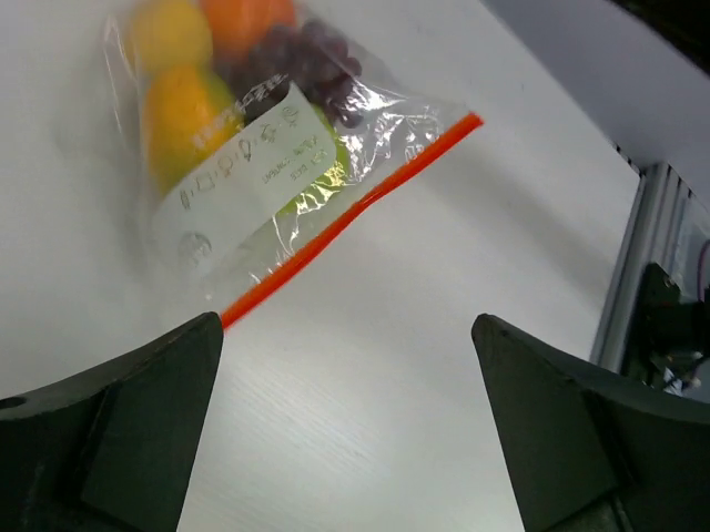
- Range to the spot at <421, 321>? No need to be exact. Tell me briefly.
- Roughly 410 millimeters from the viewpoint.
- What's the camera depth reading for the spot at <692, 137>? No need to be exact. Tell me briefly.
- About 656 millimeters from the camera.
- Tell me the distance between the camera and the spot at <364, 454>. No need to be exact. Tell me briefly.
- Depth: 355 millimeters.
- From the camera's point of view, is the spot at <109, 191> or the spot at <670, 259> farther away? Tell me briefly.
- My answer is the spot at <670, 259>.
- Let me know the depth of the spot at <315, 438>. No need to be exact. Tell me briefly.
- 339 millimeters.
